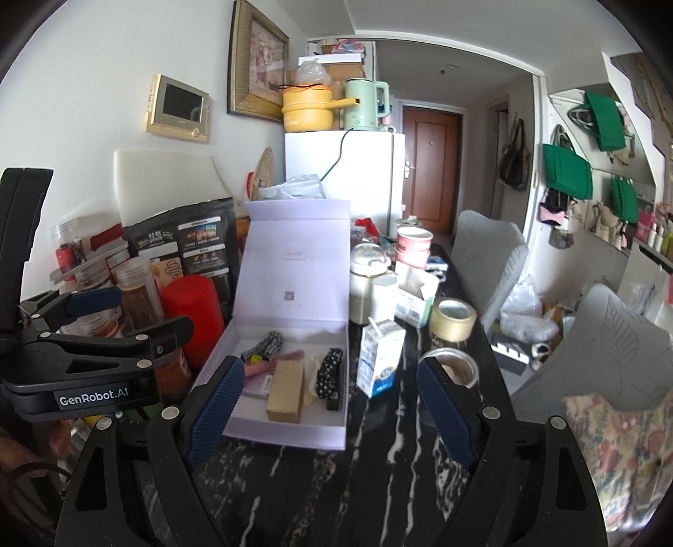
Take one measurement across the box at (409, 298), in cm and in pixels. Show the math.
Physical span ≈ 11.8 cm
Opposite edges: (403, 320), (418, 269)
Span in the image = √((418 − 403)² + (320 − 269)²) = 53 px
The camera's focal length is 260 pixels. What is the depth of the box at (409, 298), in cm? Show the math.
Depth = focal length × physical span / span in the image = 260 × 11.8 / 53 = 57.9 cm
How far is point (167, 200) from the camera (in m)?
0.503
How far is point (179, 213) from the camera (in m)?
0.421
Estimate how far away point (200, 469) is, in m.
0.254
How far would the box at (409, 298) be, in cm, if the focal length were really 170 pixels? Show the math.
Depth = focal length × physical span / span in the image = 170 × 11.8 / 53 = 37.8 cm
